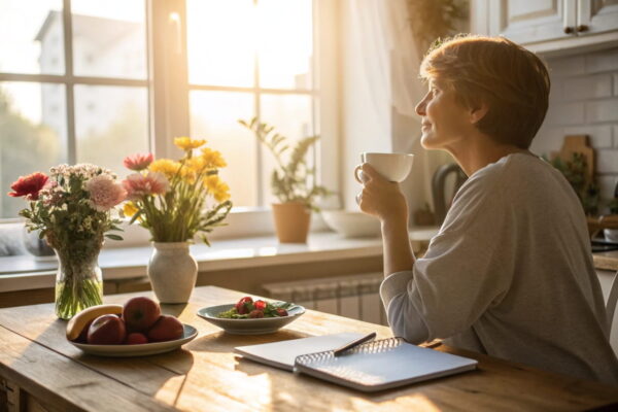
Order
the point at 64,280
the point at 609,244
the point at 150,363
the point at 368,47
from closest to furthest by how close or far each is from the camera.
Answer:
the point at 150,363, the point at 64,280, the point at 609,244, the point at 368,47

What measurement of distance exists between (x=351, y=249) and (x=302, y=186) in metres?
0.44

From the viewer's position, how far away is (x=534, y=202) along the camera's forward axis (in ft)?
4.75

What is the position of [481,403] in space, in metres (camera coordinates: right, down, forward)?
(0.26, 0.29, 1.19)

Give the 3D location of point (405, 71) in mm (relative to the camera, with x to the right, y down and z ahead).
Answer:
(417, -582, 3477)

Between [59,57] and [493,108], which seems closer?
[493,108]

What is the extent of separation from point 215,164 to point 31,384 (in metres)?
0.85

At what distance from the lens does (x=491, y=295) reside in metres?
1.43

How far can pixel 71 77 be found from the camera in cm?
304

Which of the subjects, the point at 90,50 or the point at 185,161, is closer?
the point at 185,161

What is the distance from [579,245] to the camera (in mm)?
1503

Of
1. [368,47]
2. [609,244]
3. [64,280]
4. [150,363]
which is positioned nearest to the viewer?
[150,363]

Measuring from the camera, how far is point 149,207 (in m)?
2.07

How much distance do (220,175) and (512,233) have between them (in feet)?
7.04

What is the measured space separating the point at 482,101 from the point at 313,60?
7.30ft

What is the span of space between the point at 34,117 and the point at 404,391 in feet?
7.08

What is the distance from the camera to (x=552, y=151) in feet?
11.4

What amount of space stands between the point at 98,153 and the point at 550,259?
2.10m

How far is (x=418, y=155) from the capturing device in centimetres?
370

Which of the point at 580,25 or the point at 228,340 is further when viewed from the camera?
the point at 580,25

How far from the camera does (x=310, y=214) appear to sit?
330cm

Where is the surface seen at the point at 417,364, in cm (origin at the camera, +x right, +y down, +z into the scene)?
(19, 27, 137)

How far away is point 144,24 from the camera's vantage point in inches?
126
